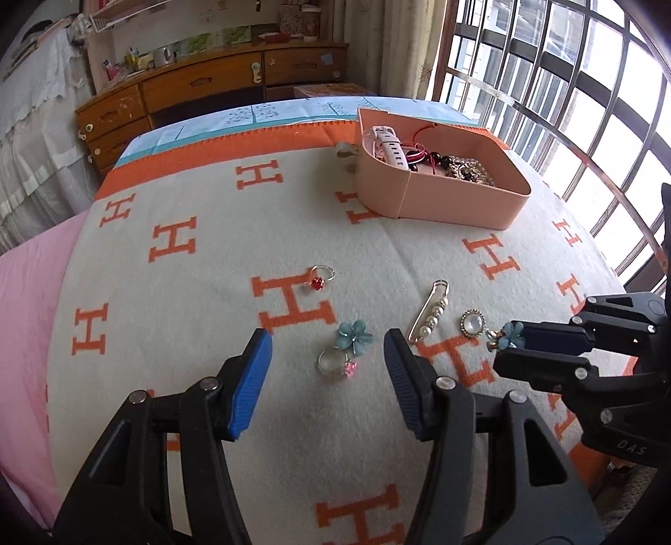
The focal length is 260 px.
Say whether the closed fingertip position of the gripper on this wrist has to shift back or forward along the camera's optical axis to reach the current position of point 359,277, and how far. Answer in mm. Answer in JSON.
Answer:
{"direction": "forward", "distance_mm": 44}

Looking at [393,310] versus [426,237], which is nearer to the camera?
[393,310]

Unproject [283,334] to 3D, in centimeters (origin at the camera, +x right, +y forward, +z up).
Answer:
(-2.7, 14.8, -4.2)

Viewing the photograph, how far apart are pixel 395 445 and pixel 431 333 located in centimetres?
7.4

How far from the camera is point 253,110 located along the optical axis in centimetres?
36.4

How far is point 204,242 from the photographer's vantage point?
0.188 m

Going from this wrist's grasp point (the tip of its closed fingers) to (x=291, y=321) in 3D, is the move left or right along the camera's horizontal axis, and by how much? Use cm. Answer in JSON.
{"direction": "left", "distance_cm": 2.2}

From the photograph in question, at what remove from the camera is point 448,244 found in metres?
0.198

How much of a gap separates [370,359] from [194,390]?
10.0 centimetres

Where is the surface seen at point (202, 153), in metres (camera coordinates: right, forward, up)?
(-0.156, 0.272, 0.138)

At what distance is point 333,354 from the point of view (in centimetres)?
14.2

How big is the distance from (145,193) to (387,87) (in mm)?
762

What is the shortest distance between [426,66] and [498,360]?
2.411 feet

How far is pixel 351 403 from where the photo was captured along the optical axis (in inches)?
4.95

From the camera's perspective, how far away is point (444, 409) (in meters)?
0.065

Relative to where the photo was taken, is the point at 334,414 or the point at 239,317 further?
the point at 239,317

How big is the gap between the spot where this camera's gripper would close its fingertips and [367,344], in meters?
0.031

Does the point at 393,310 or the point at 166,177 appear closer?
the point at 393,310

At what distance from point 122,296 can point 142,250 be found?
45 mm

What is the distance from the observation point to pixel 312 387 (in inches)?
5.14

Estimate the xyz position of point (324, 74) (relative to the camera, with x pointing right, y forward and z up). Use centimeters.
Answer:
(-1.7, 85.5, 78.3)

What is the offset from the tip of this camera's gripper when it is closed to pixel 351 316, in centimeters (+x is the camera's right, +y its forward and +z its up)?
(1.5, 2.7, 0.2)

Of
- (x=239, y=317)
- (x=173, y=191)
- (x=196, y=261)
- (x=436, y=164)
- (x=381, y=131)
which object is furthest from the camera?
(x=436, y=164)

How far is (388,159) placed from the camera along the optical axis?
0.185 m

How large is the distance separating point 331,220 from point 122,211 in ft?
0.751

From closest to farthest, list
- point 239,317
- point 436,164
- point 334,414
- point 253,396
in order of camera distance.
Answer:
1. point 253,396
2. point 334,414
3. point 239,317
4. point 436,164

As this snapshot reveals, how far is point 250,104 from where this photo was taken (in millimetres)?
872
